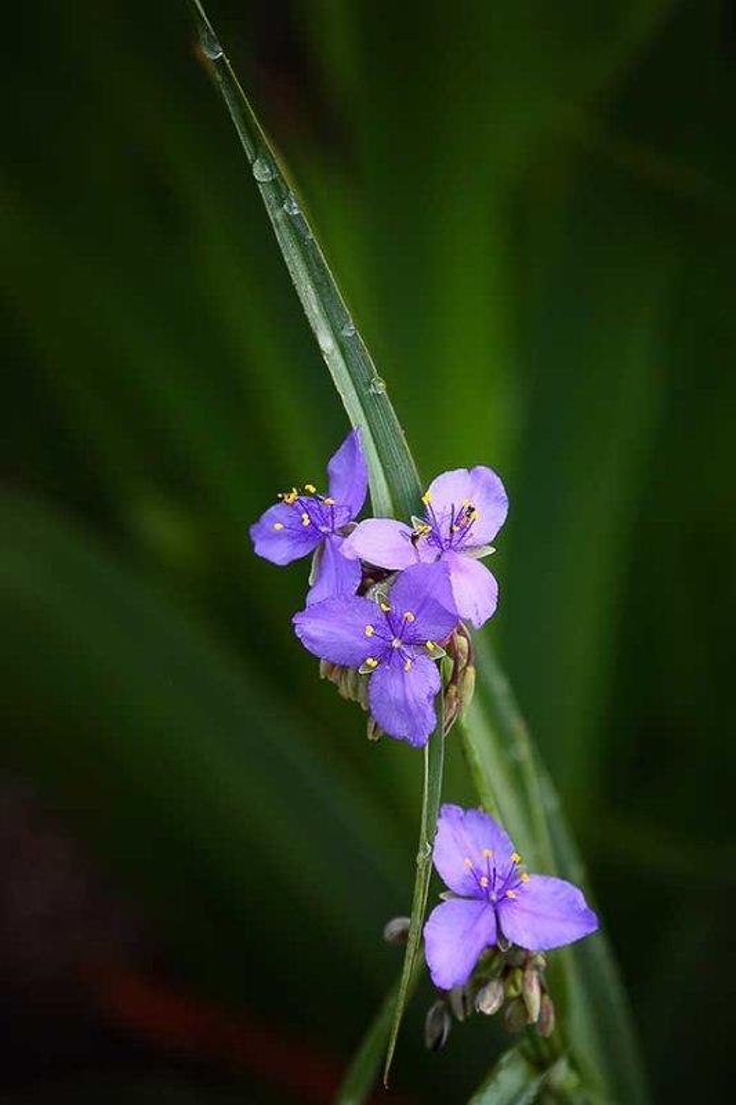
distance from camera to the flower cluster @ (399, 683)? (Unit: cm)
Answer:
30.5
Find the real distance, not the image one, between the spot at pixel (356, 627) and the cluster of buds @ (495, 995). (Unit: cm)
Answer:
7.3
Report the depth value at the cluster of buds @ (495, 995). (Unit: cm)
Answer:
33.0
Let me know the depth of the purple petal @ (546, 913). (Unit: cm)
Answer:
33.2
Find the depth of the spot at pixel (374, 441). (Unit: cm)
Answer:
31.4
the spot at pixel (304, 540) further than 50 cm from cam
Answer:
no
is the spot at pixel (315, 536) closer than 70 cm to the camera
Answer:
yes
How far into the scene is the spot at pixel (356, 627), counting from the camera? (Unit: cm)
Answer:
31.0
